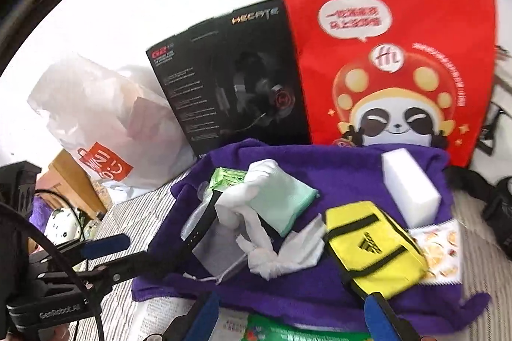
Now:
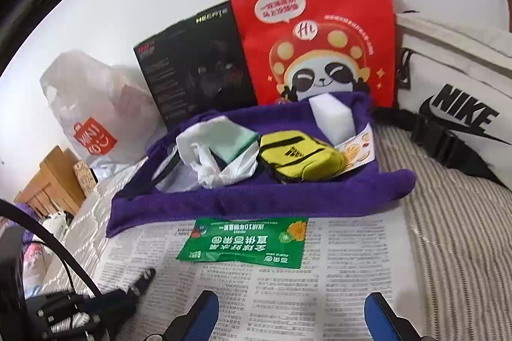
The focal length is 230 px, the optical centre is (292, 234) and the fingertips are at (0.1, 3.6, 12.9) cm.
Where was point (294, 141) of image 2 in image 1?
[367, 222]
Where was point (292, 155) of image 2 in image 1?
[368, 250]
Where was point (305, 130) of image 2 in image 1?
[376, 199]
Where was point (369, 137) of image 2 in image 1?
[456, 240]
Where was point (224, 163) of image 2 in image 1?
[278, 237]
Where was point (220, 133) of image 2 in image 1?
[270, 194]
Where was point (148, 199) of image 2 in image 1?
[185, 282]
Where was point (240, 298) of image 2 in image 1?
out of view
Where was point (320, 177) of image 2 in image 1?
[400, 290]
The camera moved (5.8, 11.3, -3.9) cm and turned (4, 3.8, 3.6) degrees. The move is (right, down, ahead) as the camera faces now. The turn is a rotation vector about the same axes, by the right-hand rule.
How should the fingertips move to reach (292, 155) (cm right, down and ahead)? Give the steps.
Match in image 1: (368, 250)
Lens distortion: small
With the camera's turn undone = (368, 250) rotated by (-4, -3.8, -3.6) degrees = (353, 261)
Shift in y = 261 − 155 = 106 px
Pixels from centre = 261 − 234 = 27 px
Depth = (focal length × move down − pixels from centre × move ahead) / shift = (230 × 11.3 − 27 × (-3.9)) / 106 = (2599 − (-105.3)) / 106 = 2704.3 / 106 = 25.5 cm
Right of the camera ≈ 0.0 cm
Down from the camera ≈ -9.0 cm
From the fingertips = (right, down, depth) − fingertips = (0.0, -9.0, 25.5) − (0.1, 3.6, 12.9) = (-0.1, -12.6, 12.6) cm
If I closed now, would that point be between the fingertips? no
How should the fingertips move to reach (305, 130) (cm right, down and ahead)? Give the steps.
Match in image 1: (376, 199)
Lens distortion: small
With the camera's turn undone = (376, 199) rotated by (-4, -3.8, -3.6) degrees = (357, 211)
Shift in y = 211 − 130 = 81 px
Pixels from centre = 211 − 234 = -23 px
Depth = (focal length × move down − pixels from centre × move ahead) / shift = (230 × 11.3 − (-23) × (-3.9)) / 81 = (2599 − 89.7) / 81 = 2509.3 / 81 = 31.0 cm
Right of the camera ≈ 2.0 cm
Down from the camera ≈ -15.0 cm
From the fingertips = (right, down, depth) − fingertips = (2.0, -15.0, 31.0) − (0.1, 3.6, 12.9) = (1.9, -18.6, 18.1) cm
If I closed now, would that point be between the fingertips? no
